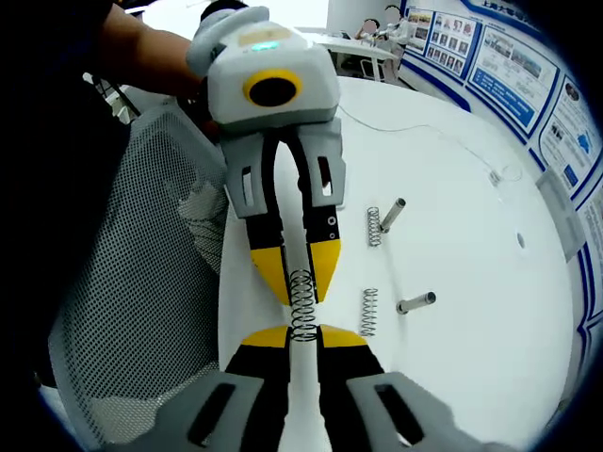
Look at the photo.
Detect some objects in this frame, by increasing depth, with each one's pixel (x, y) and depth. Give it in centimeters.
metal pin: [403, 307], 18.7 cm
metal pin: [397, 207], 19.8 cm

